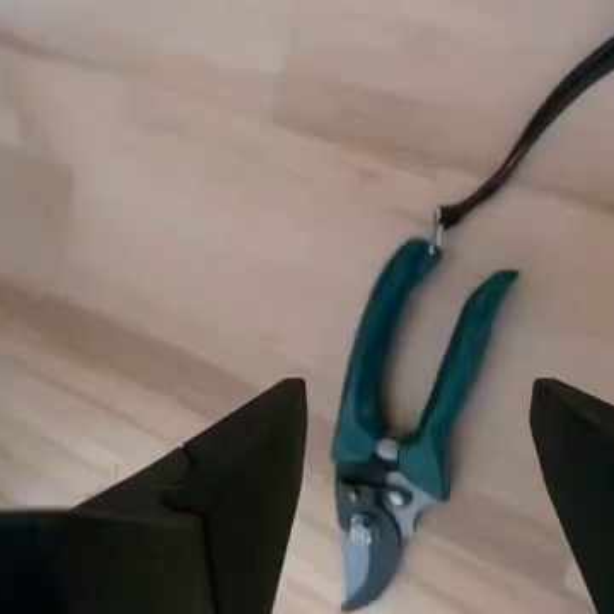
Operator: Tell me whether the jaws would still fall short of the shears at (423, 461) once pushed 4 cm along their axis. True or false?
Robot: True.
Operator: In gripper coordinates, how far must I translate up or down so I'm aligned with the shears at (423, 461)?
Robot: 6.8 cm down.
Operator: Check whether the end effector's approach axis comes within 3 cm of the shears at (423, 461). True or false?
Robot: False.
